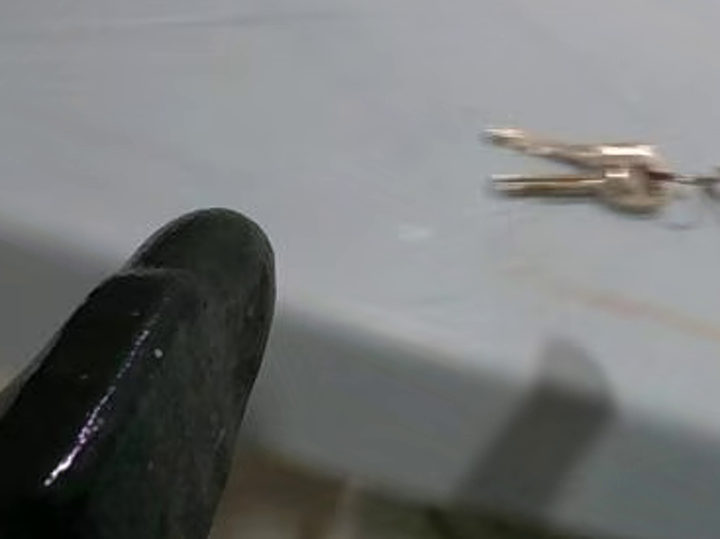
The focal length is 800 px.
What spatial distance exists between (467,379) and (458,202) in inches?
2.16

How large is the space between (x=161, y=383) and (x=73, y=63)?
163 mm

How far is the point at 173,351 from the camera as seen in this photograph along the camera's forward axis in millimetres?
73

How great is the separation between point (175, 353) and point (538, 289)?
0.428 feet

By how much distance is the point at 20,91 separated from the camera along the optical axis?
0.195m

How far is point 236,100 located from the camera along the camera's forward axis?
219 millimetres

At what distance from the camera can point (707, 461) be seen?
0.575 feet

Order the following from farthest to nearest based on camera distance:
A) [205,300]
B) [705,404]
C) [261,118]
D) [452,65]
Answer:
[452,65] → [261,118] → [705,404] → [205,300]

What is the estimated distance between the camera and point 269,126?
0.213 m

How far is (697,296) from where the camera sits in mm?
205

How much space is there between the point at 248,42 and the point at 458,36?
92mm

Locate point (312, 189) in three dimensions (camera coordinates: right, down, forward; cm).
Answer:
(-1.1, -1.9, 19.7)

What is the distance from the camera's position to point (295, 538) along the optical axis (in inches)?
36.77

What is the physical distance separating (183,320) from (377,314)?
9.6cm

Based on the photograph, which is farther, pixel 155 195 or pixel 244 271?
pixel 155 195

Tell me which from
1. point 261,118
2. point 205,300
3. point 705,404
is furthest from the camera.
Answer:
point 261,118

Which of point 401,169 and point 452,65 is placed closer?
point 401,169

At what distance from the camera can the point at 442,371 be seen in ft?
0.567

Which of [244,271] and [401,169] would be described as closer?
[244,271]

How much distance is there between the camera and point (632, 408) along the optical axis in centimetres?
17.2

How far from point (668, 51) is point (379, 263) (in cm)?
25.2

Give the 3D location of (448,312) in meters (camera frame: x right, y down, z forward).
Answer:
(0.020, 0.009, 0.176)

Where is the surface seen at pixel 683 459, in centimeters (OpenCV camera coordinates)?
(7.2, 4.3, 17.6)
